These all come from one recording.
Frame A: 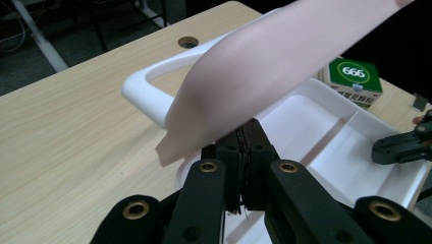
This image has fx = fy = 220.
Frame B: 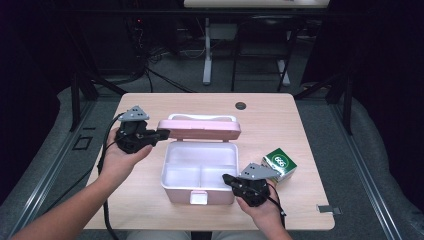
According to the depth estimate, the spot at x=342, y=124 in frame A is 267 mm from the camera.
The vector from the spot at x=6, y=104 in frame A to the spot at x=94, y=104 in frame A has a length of 146 mm.
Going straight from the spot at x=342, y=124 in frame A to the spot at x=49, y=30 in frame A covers 1915 mm.
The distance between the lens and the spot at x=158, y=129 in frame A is 373 mm.
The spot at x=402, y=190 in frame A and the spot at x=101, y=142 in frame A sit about 388 mm from each other.
